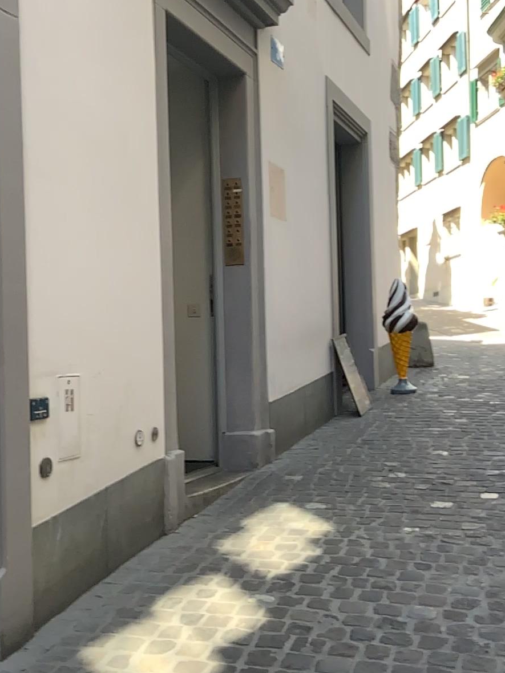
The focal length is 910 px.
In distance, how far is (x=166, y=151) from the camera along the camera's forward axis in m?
4.34

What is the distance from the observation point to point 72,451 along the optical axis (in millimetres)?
3360

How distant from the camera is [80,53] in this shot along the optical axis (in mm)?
3481

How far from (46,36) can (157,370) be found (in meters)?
1.54

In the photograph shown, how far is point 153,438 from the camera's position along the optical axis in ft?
13.4

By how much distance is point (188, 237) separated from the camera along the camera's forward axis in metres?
4.93

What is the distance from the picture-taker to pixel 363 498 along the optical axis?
444 centimetres

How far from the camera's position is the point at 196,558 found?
12.0 ft

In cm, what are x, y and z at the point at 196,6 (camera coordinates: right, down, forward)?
(-29, -168, 465)

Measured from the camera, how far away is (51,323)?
10.6ft

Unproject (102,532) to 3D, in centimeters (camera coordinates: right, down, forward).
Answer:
(-58, 76, 356)

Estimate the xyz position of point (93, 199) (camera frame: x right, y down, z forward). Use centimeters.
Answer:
(-61, -53, 355)

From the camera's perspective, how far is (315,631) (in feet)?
9.62
